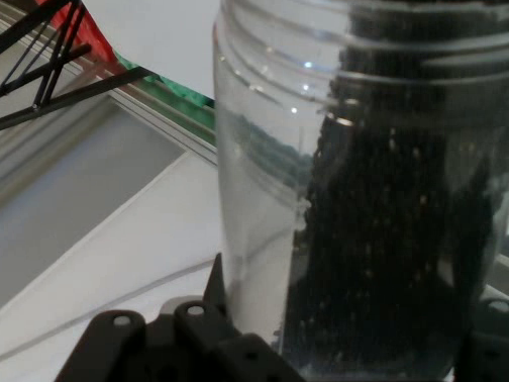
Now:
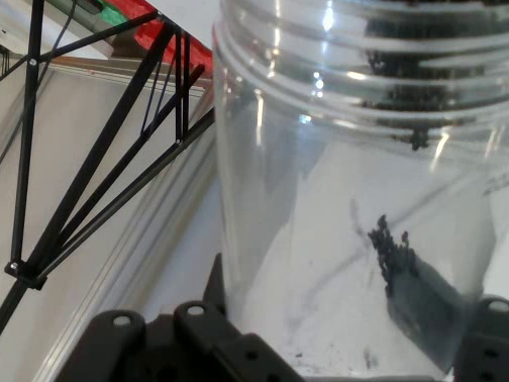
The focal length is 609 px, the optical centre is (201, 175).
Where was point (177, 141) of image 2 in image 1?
[34, 106]
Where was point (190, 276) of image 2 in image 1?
out of view
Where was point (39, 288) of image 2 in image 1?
out of view
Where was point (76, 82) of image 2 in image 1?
out of view
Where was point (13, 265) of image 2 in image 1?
out of view
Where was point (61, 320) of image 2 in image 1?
out of view
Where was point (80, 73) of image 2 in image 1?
out of view
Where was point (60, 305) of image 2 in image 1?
out of view
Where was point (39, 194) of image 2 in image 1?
out of view
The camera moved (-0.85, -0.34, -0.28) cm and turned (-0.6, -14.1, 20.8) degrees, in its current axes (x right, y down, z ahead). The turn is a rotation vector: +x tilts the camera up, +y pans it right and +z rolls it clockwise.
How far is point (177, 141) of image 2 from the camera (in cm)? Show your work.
Same point in image 1: (34, 106)
Lens distortion: small
Without the rotation = (34, 106) rotated by (0.6, 14.1, -20.8) degrees = (171, 138)
Parallax in x = 171 - 177 = -6 px, too small to triangulate
Estimated depth ≈ 82.4 cm
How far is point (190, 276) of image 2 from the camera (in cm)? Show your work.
Same point in image 1: out of view, so can't triangulate
Estimated depth ≈ 103.1 cm
